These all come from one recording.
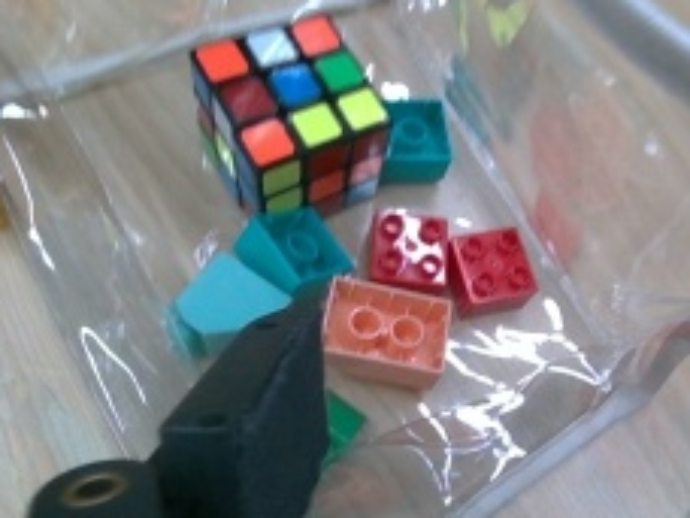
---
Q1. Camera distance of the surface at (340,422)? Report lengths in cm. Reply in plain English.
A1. It's roughly 24.3 centimeters from the lens.

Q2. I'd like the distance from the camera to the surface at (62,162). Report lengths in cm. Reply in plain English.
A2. About 29.4 centimeters from the camera.

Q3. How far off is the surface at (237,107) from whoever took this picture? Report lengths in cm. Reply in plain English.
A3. The camera is 24.6 centimeters from the surface at (237,107).

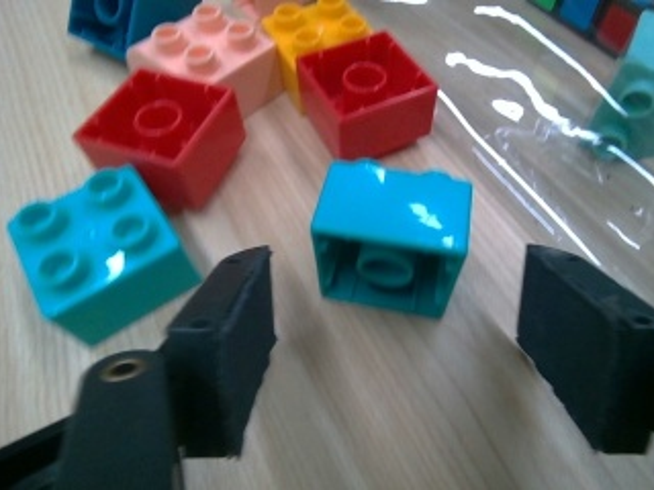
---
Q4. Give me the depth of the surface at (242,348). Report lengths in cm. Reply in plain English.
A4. Approximately 7.1 centimeters.

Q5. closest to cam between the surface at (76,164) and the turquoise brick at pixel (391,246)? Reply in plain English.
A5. The turquoise brick at pixel (391,246), by the look of it.

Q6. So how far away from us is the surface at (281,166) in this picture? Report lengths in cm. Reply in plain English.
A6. It's about 14.2 centimeters away.

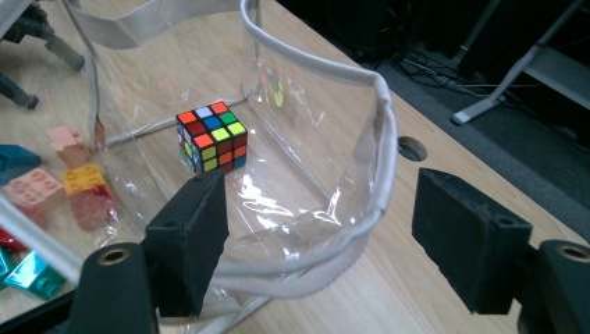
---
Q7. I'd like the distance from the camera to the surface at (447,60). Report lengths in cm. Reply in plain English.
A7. It's about 205.2 centimeters away.

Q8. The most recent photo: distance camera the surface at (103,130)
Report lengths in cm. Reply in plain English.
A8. Approximately 29.8 centimeters.

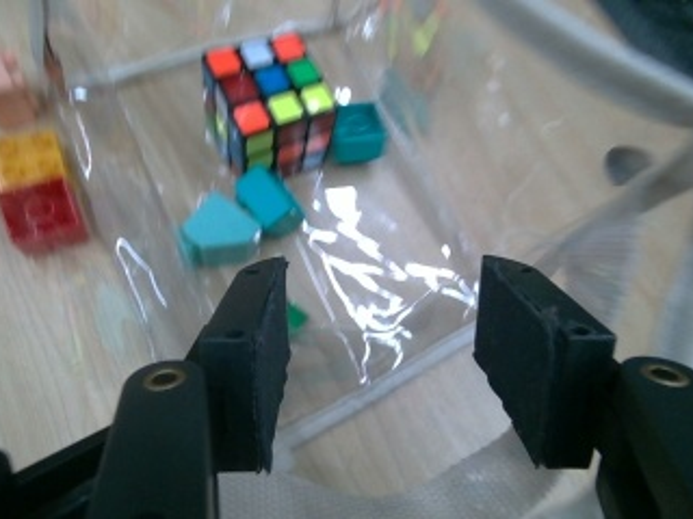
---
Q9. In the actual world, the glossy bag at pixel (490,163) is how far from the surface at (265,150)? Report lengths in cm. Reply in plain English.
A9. About 16.7 centimeters, straight-line.

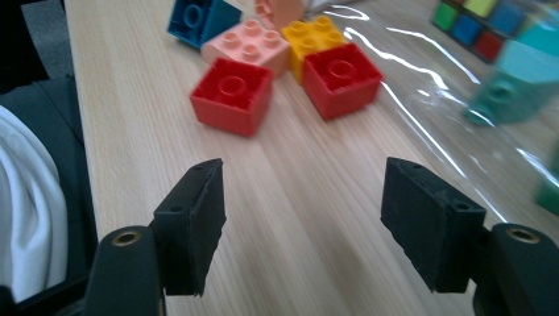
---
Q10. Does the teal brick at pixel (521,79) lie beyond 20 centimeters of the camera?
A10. nope

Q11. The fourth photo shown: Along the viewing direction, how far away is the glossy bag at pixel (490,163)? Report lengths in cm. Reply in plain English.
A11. Approximately 33.4 centimeters.

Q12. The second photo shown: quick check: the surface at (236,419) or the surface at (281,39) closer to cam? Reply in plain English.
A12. It's the surface at (236,419).

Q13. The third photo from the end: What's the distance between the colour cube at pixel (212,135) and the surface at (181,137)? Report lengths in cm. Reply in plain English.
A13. Straight line: 4.2 centimeters.

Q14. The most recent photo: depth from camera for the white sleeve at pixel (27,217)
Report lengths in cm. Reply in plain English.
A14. It's about 17.5 centimeters away.

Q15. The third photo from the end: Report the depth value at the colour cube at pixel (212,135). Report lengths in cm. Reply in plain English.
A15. Close to 30.6 centimeters.

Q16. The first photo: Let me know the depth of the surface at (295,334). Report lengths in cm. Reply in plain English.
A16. The camera is 9.2 centimeters from the surface at (295,334).

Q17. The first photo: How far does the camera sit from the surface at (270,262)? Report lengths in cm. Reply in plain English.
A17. It's about 25.2 centimeters away.

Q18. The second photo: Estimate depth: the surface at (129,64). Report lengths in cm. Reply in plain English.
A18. 15.6 centimeters, roughly.

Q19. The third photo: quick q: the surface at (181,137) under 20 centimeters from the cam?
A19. nope

